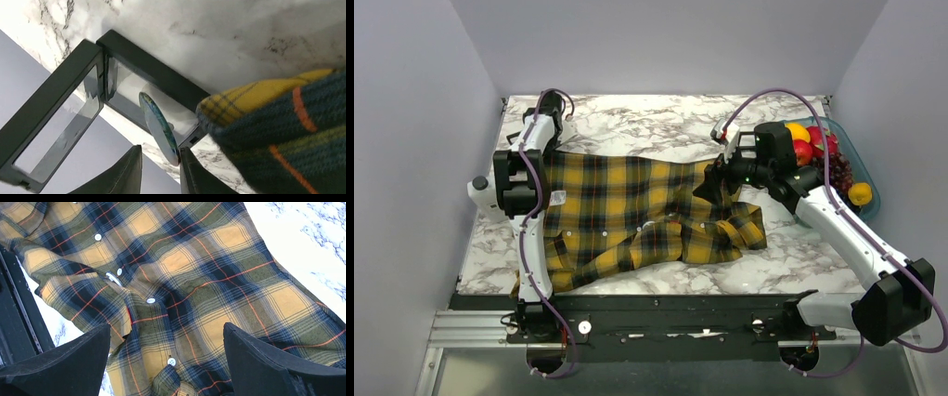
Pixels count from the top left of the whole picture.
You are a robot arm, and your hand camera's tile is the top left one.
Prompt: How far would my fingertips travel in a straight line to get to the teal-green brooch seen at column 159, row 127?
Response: 1.5 centimetres

